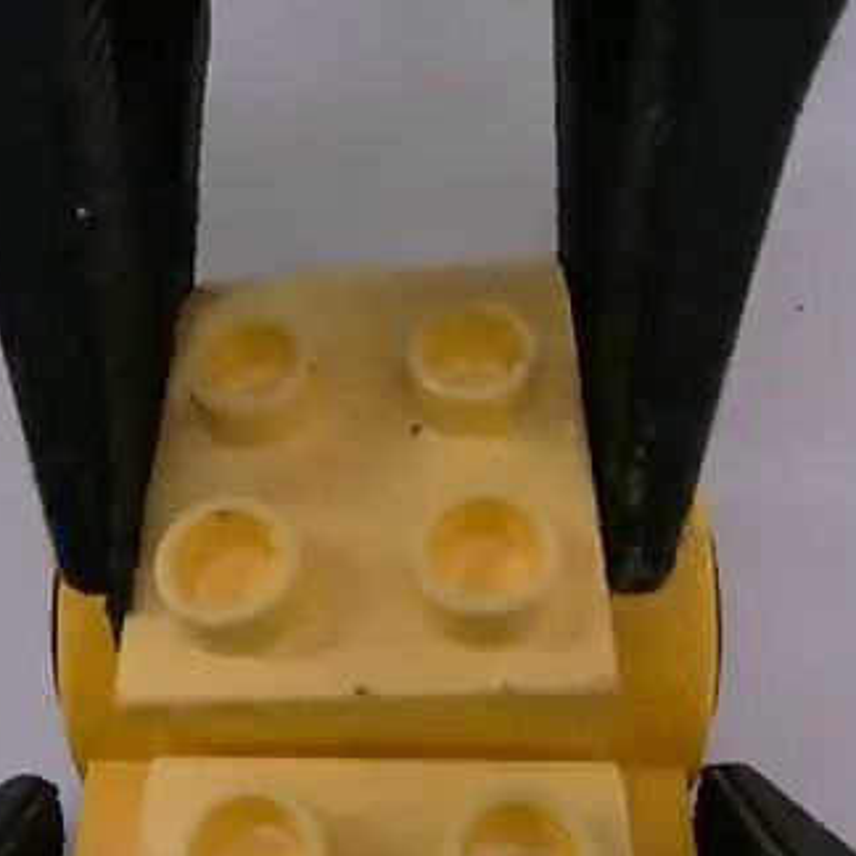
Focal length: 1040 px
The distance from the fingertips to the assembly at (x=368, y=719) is 3.4 cm.
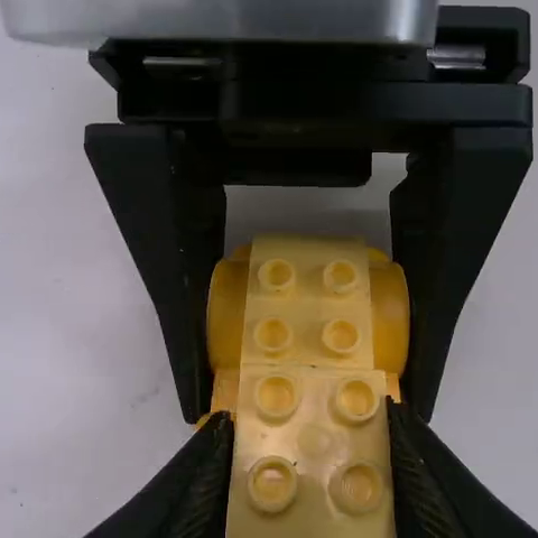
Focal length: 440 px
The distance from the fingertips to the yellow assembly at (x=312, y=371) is 1.4 cm.
